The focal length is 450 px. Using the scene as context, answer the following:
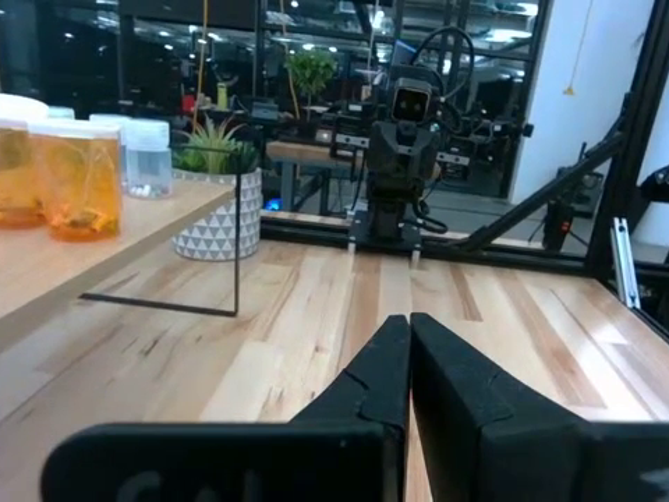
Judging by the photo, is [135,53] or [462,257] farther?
[135,53]

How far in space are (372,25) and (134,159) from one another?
2809 millimetres

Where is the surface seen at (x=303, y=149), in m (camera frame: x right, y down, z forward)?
(-0.139, -0.461, 2.087)

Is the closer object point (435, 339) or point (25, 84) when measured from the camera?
point (435, 339)

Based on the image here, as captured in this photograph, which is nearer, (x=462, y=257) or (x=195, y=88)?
(x=462, y=257)

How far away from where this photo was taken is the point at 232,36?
3118 mm

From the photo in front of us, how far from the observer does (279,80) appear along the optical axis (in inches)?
119.55

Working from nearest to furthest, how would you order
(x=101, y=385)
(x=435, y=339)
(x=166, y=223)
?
(x=435, y=339)
(x=166, y=223)
(x=101, y=385)

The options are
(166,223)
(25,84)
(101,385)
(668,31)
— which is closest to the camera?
(166,223)

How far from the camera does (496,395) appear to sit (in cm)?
6.4

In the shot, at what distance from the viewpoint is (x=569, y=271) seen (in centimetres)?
73.5

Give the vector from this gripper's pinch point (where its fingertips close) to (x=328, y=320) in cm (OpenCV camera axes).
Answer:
(-2.4, 5.9, 41.1)

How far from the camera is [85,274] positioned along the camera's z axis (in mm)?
242

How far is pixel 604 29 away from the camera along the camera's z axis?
344.1cm

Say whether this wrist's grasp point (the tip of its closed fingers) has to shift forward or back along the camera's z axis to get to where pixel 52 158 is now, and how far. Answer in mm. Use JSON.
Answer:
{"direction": "forward", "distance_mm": 154}

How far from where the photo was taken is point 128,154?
38.2 centimetres

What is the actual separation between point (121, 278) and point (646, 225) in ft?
13.398

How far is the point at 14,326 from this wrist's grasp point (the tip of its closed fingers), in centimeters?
17.6

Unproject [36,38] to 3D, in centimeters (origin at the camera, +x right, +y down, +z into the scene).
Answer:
(-211.0, -151.2, 335.2)

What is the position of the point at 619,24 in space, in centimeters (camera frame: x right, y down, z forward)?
(225.4, -179.2, 340.7)

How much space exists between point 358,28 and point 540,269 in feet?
8.324

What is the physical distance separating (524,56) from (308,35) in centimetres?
188.8

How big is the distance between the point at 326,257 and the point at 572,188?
457 mm

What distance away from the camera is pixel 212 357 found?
432 millimetres

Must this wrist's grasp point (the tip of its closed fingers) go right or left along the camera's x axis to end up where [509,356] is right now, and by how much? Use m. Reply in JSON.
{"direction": "right", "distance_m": 0.172}

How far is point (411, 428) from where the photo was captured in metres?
0.343

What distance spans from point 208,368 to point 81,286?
0.198 meters
